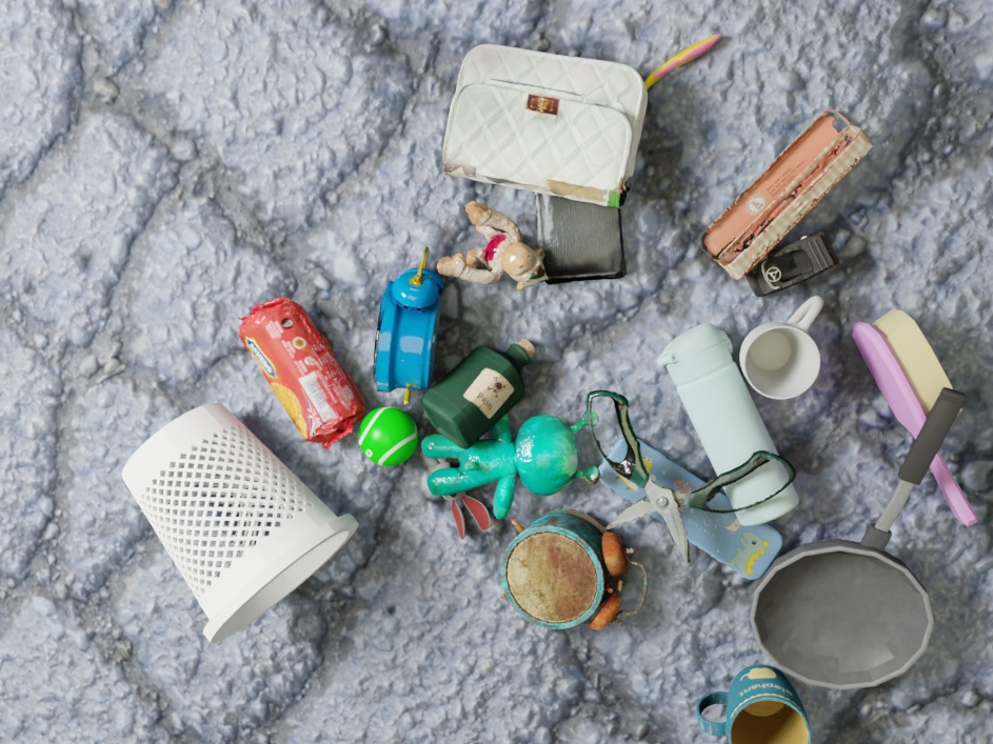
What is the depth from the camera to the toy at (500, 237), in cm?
99.9
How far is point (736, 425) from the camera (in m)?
0.959
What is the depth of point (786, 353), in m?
0.926
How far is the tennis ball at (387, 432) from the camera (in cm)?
105.8
